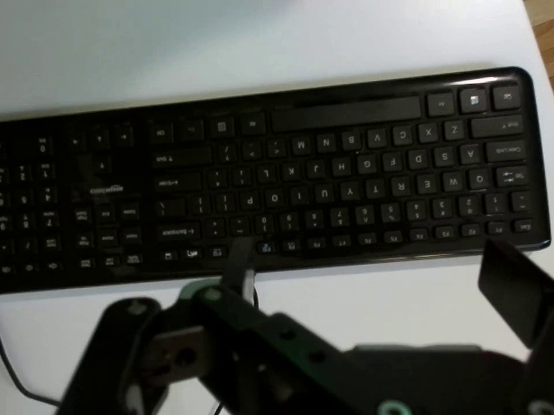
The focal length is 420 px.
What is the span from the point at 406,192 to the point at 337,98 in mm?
87

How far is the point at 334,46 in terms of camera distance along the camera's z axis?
0.330 m

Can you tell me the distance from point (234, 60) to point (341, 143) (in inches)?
4.29

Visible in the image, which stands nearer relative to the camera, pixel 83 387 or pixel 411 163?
pixel 83 387

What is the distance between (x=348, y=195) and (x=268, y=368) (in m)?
0.236

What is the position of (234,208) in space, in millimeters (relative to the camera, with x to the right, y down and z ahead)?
(-32, 1, 322)

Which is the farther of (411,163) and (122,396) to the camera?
(411,163)

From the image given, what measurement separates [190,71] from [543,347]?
0.313 m

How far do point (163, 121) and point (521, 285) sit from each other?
27.4 centimetres

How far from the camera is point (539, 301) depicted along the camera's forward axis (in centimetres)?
12.3

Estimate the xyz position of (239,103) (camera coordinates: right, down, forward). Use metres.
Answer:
(-0.029, -0.080, 0.327)

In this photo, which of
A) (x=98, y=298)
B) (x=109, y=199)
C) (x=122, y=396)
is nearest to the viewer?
(x=122, y=396)

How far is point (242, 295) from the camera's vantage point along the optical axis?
0.128 m

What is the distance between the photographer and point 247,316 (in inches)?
4.00

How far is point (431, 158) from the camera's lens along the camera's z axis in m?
0.312

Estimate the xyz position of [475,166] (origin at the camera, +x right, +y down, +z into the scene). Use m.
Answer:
(0.146, -0.030, 0.309)

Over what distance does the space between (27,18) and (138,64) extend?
9.9 centimetres

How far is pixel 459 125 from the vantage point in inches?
12.13

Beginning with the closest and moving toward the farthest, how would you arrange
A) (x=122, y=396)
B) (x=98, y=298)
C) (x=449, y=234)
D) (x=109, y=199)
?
1. (x=122, y=396)
2. (x=449, y=234)
3. (x=109, y=199)
4. (x=98, y=298)

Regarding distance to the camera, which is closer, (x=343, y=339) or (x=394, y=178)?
(x=394, y=178)

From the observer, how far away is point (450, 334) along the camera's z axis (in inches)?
13.12

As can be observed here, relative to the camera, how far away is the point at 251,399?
0.099 m

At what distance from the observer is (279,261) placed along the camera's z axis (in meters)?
0.320
